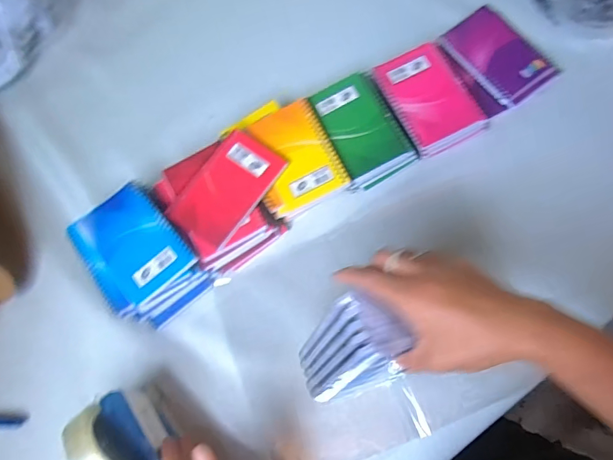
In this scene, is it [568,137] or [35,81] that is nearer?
[568,137]

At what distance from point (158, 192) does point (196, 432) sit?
0.911 ft

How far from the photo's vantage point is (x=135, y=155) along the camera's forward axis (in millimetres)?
638

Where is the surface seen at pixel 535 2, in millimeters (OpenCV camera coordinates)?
(311, -301, 580)

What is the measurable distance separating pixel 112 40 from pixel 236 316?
0.472 meters

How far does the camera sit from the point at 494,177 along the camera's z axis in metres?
0.511

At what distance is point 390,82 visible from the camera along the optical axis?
55.6cm

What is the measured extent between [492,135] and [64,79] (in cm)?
59.8

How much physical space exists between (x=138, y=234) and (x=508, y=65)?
492 mm

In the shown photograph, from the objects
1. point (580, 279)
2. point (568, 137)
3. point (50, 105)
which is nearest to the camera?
point (580, 279)

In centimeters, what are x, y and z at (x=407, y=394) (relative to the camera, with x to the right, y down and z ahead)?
(11.2, 18.1, 44.2)

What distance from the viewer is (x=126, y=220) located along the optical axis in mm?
517

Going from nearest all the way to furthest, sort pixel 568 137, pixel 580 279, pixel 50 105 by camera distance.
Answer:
pixel 580 279 → pixel 568 137 → pixel 50 105

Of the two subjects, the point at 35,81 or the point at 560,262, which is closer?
the point at 560,262

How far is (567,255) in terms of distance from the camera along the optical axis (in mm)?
448

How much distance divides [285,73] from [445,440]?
0.551 metres

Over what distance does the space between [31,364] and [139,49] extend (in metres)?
0.461

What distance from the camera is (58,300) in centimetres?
55.7

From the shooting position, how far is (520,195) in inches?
19.25

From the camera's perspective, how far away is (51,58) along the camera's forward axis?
707 mm

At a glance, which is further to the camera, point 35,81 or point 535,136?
point 35,81

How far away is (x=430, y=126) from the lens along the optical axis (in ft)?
1.720

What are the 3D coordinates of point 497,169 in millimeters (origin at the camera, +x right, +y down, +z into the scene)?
(236, -74, 512)
